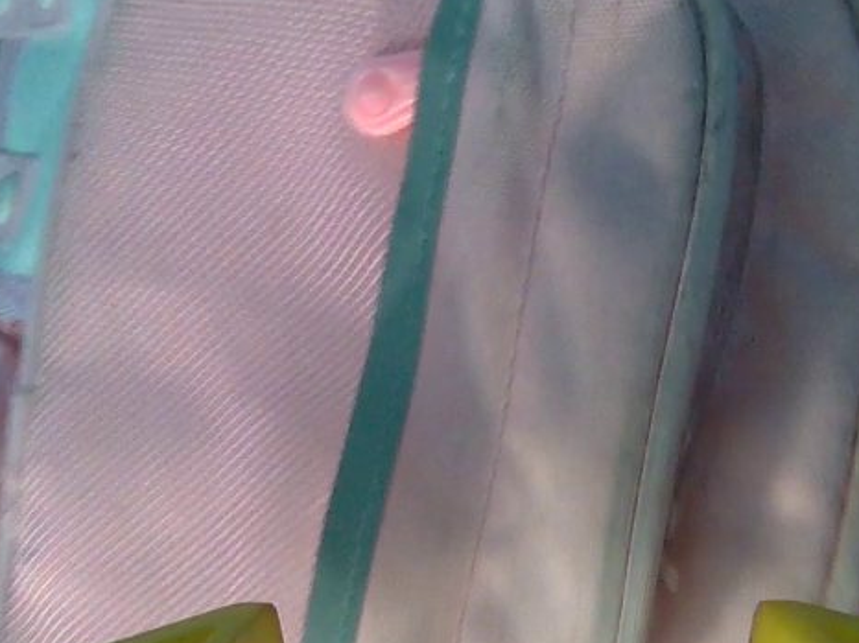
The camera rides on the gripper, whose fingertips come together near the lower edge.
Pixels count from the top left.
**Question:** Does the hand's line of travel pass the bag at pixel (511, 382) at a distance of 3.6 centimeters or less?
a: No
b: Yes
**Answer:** b

